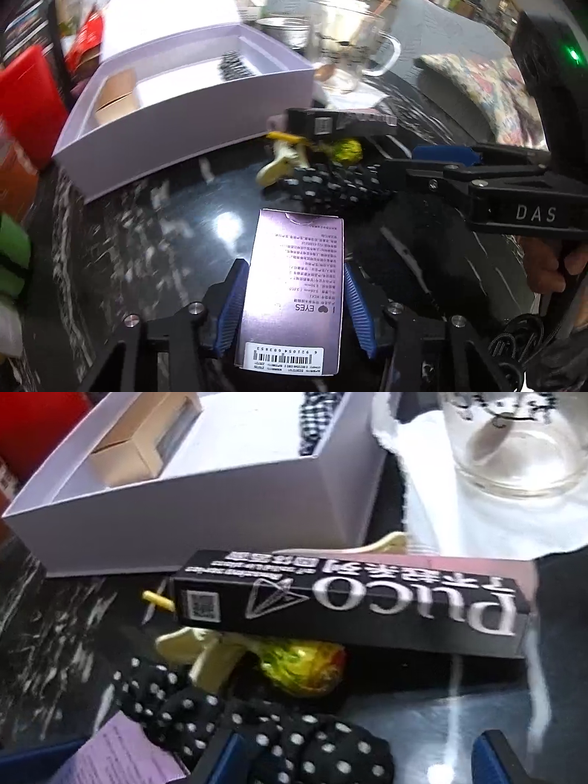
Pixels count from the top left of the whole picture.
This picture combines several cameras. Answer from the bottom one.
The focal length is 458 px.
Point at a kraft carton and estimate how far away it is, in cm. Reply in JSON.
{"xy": [147, 437], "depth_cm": 26.9}
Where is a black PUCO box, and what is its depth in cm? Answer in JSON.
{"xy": [355, 607], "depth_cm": 13.9}
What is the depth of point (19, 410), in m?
0.275
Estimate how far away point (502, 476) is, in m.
0.189
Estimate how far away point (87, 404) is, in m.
0.333
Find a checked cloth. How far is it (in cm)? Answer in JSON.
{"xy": [325, 399], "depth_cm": 24.5}
